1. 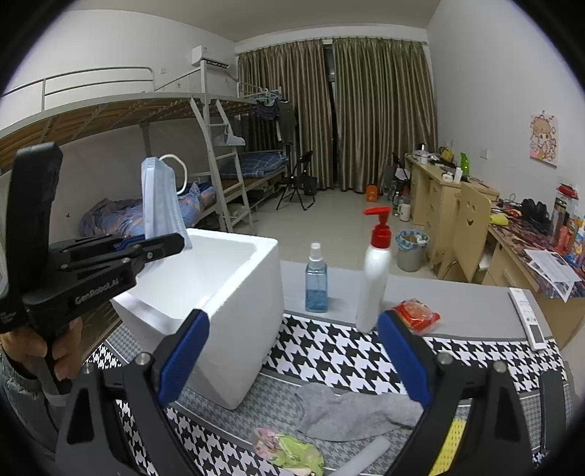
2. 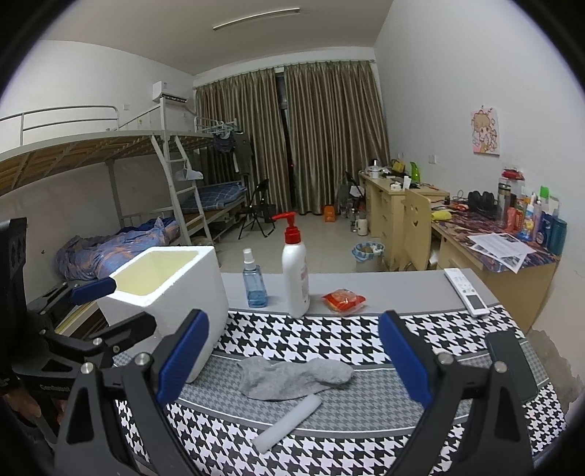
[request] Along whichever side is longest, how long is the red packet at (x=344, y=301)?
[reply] 0.087 m
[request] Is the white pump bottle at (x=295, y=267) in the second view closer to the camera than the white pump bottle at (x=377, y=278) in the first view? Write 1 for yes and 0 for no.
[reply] 0
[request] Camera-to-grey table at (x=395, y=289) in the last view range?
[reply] 0.466 m
